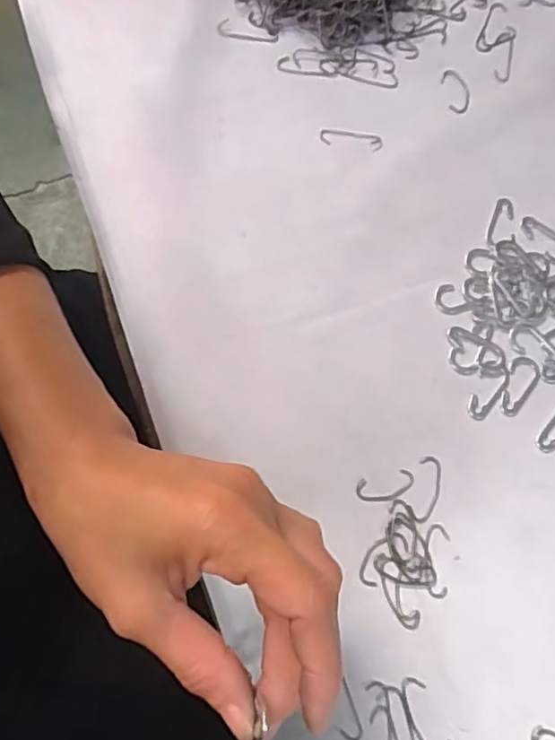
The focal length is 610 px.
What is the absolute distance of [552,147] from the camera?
1.286ft

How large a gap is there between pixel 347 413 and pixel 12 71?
4.925 feet

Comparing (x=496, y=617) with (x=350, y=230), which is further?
(x=350, y=230)

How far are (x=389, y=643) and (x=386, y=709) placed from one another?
1.20 inches

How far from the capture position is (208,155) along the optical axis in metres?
0.390

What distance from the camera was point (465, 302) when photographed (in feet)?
1.203

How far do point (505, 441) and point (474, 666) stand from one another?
0.389ft

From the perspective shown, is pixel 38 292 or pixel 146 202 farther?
pixel 146 202

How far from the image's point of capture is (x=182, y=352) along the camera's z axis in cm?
35.4

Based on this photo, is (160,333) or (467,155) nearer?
(160,333)

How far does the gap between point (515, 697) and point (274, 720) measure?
0.548ft

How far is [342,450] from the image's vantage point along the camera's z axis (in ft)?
1.126

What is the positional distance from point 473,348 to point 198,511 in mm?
220

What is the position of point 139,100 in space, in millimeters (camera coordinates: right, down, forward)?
(-91, -177, 396)

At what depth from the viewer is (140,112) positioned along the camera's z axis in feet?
1.288

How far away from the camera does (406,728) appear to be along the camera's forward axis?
30.8cm

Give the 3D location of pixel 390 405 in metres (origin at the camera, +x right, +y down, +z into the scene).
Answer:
(0.064, 0.020, 0.349)

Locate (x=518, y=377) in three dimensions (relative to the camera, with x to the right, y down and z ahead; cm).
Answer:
(14.0, 0.4, 35.4)

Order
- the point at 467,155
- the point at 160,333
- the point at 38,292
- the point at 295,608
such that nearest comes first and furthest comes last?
the point at 295,608, the point at 38,292, the point at 160,333, the point at 467,155

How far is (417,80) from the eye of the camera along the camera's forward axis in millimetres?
409

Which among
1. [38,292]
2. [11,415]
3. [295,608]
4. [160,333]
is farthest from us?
[160,333]

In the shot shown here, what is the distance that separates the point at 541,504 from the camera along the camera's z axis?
340 mm

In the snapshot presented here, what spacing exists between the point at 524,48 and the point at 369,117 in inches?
5.06
